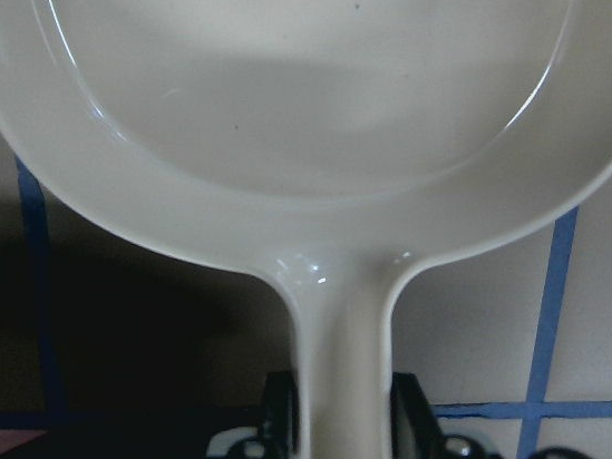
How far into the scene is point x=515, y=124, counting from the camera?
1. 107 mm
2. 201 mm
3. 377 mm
2
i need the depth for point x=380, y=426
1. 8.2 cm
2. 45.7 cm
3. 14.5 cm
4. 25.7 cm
3
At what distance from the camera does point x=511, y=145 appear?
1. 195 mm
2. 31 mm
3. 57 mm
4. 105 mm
1
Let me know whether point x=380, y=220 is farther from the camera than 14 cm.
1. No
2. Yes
2
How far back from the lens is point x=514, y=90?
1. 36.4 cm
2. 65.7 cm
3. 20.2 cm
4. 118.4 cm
3
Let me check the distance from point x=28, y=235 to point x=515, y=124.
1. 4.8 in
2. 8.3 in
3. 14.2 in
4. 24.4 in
2
